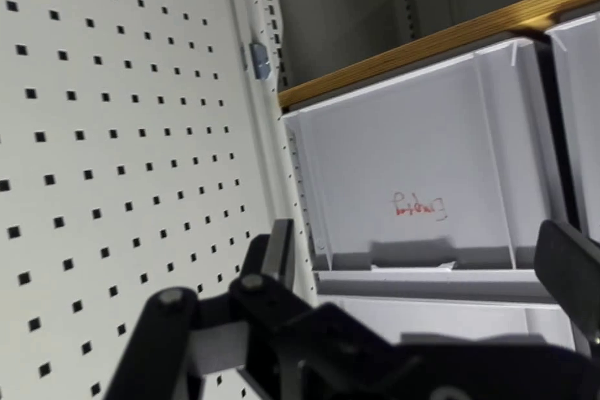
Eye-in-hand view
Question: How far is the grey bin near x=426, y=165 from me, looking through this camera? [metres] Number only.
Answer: 0.610

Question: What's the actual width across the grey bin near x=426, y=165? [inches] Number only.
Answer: 10.5

